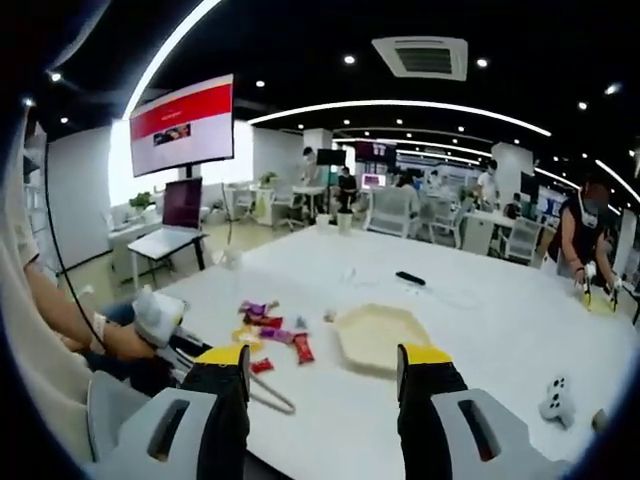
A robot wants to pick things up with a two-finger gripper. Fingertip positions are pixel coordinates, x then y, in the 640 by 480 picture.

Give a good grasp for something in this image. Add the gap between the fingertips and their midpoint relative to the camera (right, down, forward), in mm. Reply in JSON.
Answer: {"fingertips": [[284, 328], [290, 352]], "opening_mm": 78, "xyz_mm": [-80, 200, 427]}

